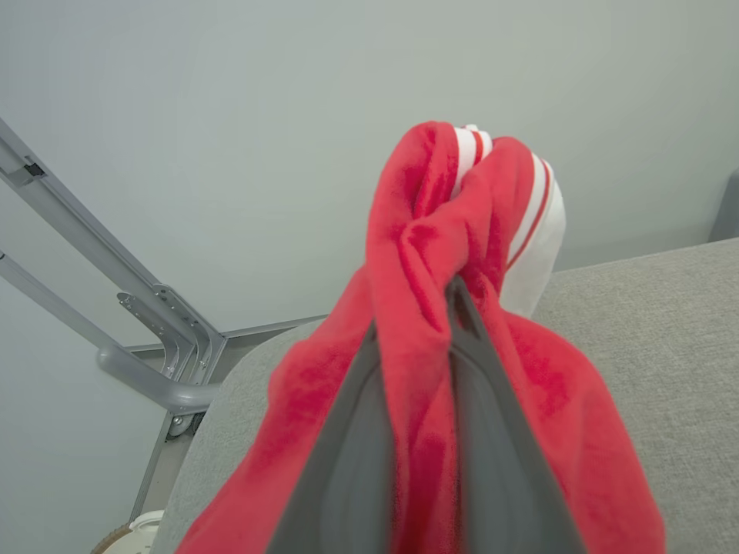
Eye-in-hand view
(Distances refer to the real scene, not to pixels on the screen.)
dist pixel (130, 490) to pixel (603, 147)? Answer: 843 millimeters
Find the distance between pixel (486, 49) and the camera. Answer: 402 millimeters
Is it more than 300 millimeters from the camera to pixel (265, 141)? Reply YES or NO. Answer: YES
what is distance of pixel (174, 227) to the camera Answer: 621 millimeters
Guess how far pixel (88, 293) is from the lens. Answer: 620 millimeters
